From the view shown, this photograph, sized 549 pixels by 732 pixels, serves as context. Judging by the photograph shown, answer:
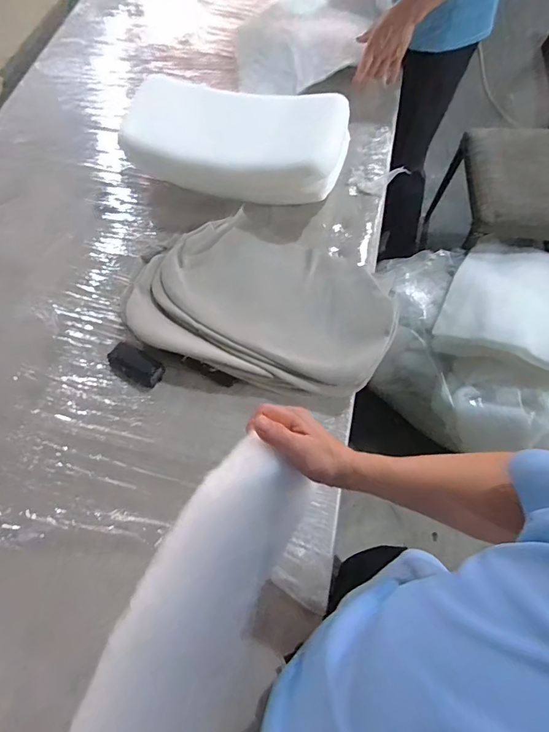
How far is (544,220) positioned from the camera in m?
1.503

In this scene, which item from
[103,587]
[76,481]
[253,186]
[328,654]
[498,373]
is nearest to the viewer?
[328,654]

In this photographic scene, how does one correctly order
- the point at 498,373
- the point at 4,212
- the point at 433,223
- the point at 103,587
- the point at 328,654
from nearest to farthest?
1. the point at 328,654
2. the point at 103,587
3. the point at 4,212
4. the point at 498,373
5. the point at 433,223

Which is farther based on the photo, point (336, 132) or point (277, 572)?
point (336, 132)

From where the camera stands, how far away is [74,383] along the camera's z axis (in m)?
0.800

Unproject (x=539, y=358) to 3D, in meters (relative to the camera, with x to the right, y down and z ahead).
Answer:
(0.678, -0.018, 1.091)

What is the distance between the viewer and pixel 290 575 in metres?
0.647

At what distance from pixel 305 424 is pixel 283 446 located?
4.7 centimetres

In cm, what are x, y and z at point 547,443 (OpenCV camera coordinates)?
(73.2, 20.7, 114.3)

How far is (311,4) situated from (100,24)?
2.109 feet

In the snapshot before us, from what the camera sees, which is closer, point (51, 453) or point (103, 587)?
point (103, 587)

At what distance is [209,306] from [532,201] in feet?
4.348

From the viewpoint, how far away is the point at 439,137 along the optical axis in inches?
85.61

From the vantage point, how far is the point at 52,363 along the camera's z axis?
821 millimetres

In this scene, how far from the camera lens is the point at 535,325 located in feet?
3.798

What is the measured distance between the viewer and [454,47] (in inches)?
46.87

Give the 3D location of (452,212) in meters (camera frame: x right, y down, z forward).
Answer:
(0.731, -0.632, 1.752)

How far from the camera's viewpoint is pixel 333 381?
739 mm

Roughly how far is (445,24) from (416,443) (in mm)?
1208

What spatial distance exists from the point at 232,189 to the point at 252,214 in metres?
0.107

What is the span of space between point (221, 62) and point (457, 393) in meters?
1.128

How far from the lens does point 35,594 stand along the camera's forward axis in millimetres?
637

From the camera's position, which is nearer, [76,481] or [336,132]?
[76,481]
